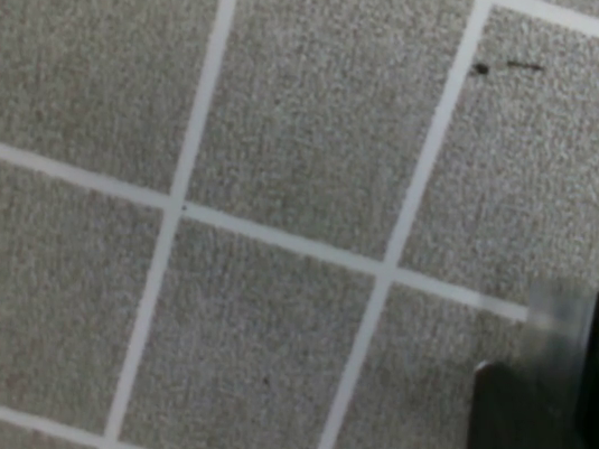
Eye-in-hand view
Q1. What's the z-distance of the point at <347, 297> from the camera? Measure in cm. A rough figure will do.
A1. 12 centimetres.

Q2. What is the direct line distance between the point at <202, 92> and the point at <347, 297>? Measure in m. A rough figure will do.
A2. 0.04 metres.

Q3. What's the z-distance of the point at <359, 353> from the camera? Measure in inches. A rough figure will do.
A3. 5 inches.

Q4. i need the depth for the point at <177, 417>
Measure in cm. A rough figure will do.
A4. 13 centimetres.

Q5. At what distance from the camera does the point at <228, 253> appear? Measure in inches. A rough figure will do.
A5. 5 inches.

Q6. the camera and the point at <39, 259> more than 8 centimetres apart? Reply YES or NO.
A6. YES.

